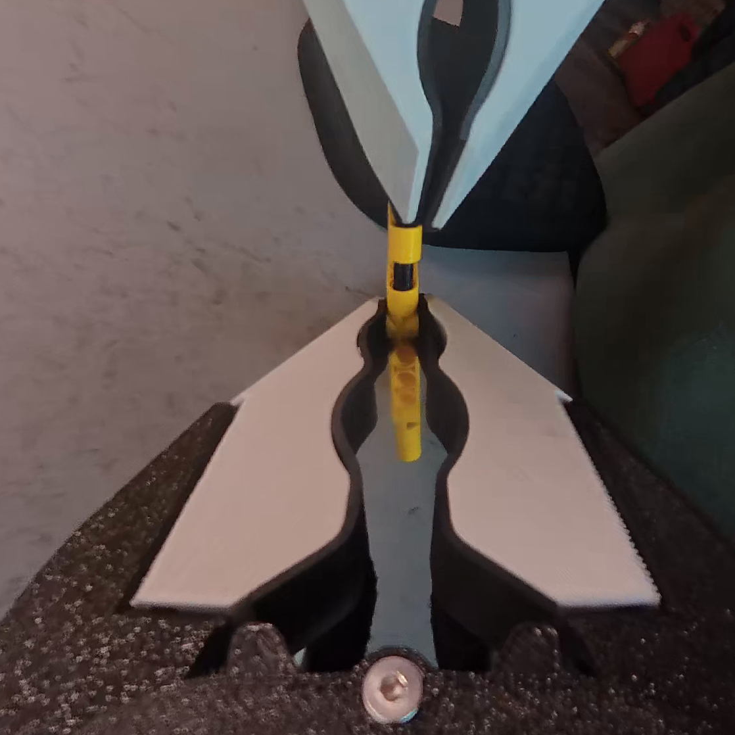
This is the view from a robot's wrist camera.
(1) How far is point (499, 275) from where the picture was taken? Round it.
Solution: 26cm
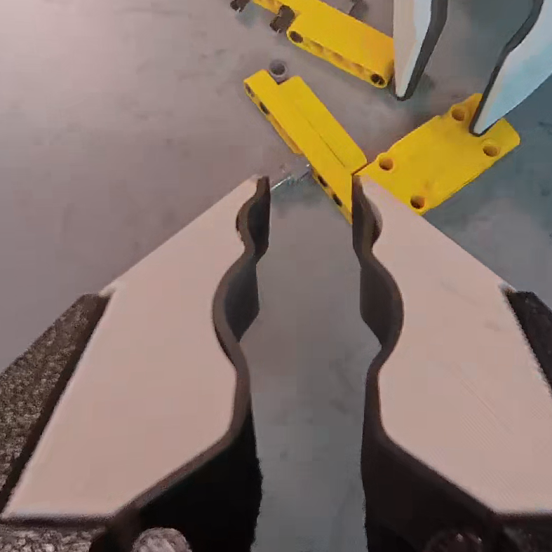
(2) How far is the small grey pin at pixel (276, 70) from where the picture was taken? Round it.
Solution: 19cm
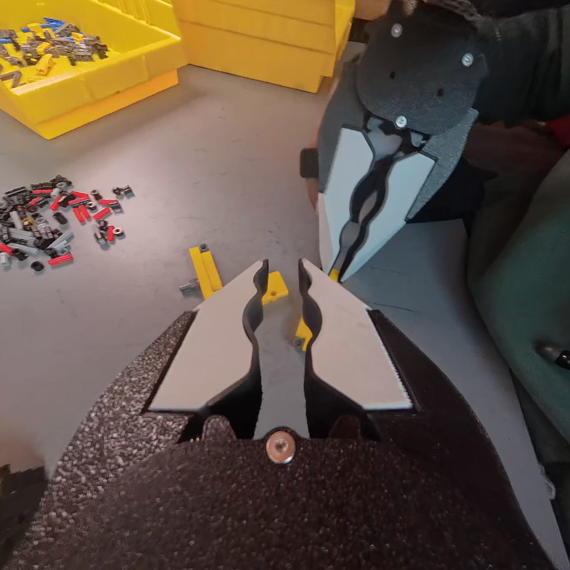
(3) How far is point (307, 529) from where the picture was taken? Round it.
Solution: 4cm
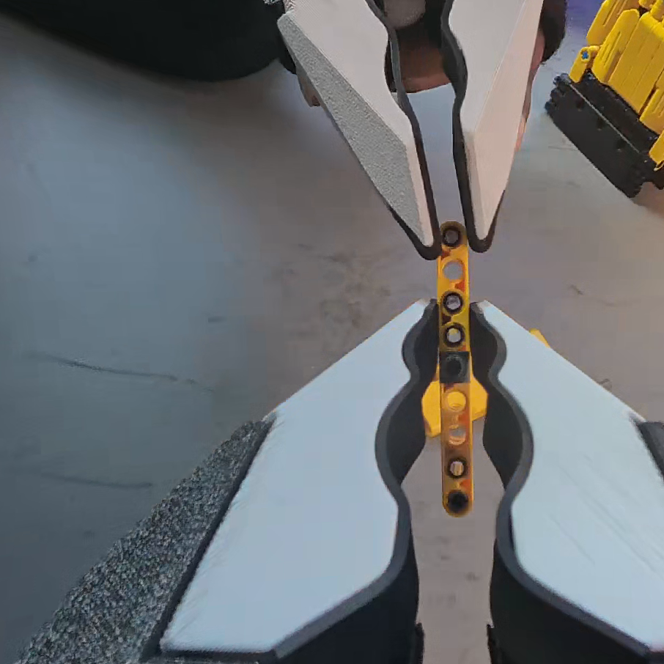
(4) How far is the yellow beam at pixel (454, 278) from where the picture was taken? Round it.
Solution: 14cm
